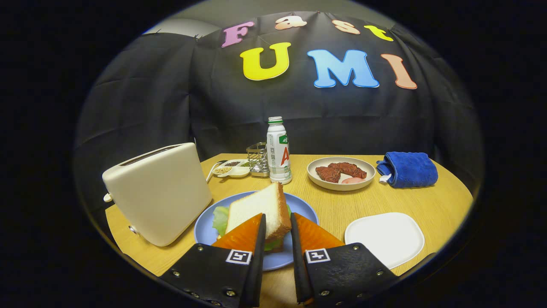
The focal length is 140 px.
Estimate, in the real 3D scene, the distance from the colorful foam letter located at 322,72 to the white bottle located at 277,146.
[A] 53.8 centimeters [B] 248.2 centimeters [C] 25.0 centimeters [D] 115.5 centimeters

A

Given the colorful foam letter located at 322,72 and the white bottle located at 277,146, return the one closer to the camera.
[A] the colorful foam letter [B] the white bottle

B

